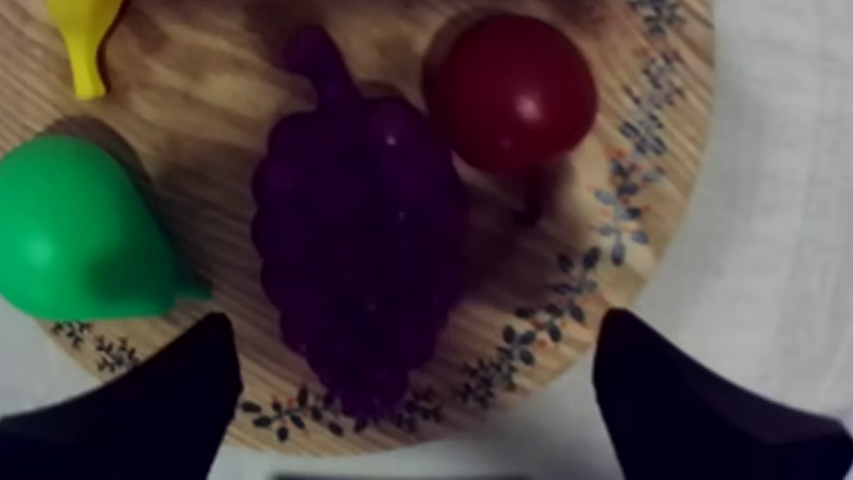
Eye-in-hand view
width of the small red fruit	44mm
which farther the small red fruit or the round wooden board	the round wooden board
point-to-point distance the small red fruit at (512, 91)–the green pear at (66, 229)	137mm
